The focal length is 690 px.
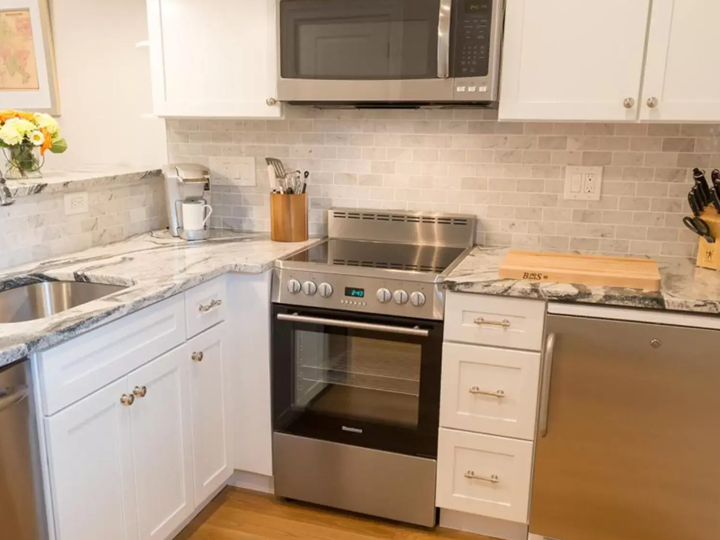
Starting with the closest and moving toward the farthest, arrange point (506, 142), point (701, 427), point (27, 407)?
point (27, 407) < point (701, 427) < point (506, 142)

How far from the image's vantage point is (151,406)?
2092 millimetres

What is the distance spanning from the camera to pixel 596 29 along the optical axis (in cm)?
225

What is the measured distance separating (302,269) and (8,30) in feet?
6.63

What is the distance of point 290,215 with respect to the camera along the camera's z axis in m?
2.79

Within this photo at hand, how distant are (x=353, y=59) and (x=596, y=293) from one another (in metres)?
1.14

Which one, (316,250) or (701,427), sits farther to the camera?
(316,250)

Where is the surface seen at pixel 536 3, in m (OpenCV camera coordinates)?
(0.57, -0.86, 2.29)

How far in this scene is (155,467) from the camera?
83.8 inches

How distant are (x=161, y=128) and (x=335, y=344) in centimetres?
138

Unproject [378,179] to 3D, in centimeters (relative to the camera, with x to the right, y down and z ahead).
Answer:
(8, -37, 288)

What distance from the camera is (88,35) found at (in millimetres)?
3134

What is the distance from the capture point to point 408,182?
2.85 m

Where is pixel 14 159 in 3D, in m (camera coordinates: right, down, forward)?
(-1.29, -0.41, 2.56)

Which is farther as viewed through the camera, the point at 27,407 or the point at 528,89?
the point at 528,89

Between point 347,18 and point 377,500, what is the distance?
1716mm

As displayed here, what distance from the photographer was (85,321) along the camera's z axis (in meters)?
1.74

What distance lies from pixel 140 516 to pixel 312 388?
2.48 ft

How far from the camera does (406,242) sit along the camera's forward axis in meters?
2.86

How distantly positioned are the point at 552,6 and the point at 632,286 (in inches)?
36.8

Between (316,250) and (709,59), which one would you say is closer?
(709,59)

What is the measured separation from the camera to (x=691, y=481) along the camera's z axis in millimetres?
2122

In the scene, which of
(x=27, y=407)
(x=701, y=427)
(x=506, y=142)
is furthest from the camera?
(x=506, y=142)
